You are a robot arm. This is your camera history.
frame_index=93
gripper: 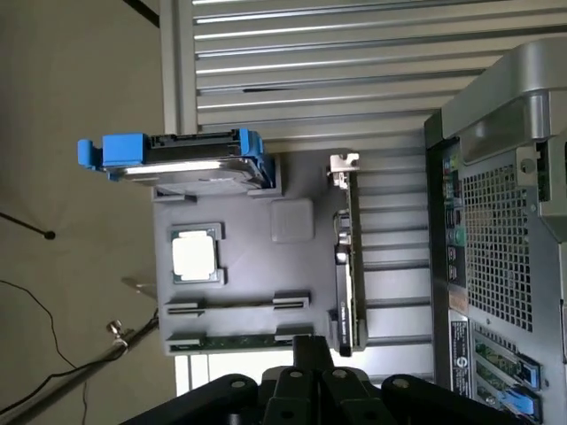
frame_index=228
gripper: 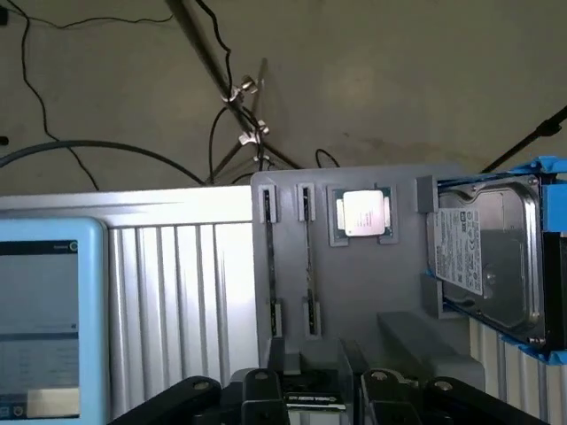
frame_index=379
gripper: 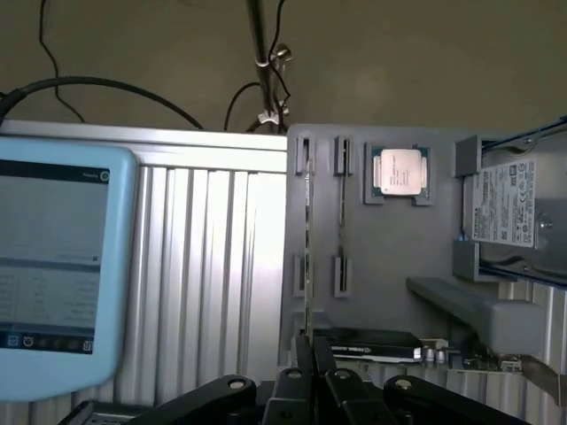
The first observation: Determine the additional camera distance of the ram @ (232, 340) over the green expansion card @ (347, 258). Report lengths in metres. by 0.072 meters
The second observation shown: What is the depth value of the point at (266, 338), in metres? It's about 0.342 meters away.
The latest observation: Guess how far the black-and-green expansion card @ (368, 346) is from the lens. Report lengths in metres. The camera is 0.259 meters from the black-and-green expansion card @ (368, 346).
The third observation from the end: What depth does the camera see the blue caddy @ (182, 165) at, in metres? Around 0.226 meters.
